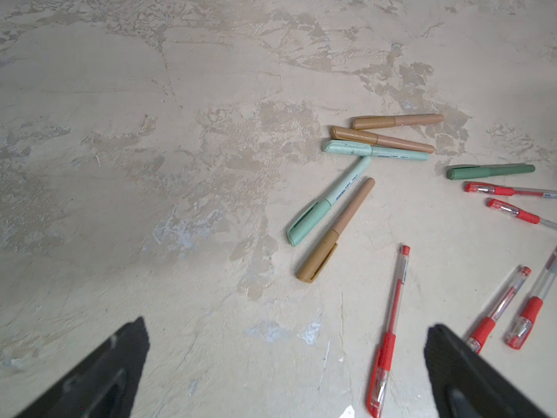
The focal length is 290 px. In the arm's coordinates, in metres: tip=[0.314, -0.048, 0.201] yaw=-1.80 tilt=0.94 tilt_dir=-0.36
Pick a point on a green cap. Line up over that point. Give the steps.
Green cap: pixel (297, 232)
Where the gripper would land: (244, 335)
Offset right in the picture ≈ 0.047 m
Offset up in the picture ≈ 0.086 m
Picture right, in the arm's axes = (cos(yaw), sin(yaw)) = (cos(-1.80), sin(-1.80)) = (-0.227, -0.974)
Picture up, in the arm's axes = (-sin(yaw), cos(yaw)) = (0.974, -0.227)
Move = offset right · picture right + offset up · picture up = 0.047 · (-0.227, -0.974) + 0.086 · (0.974, -0.227) = (0.073, -0.065) m
Target = tip + move = (0.314, -0.048) + (0.073, -0.065) = (0.387, -0.113) m
Length of the move = √(0.073² + (-0.065)²) = 0.098 m
Lined up before moving (within 0.02 m)? 0.098 ≥ 0.02, so no
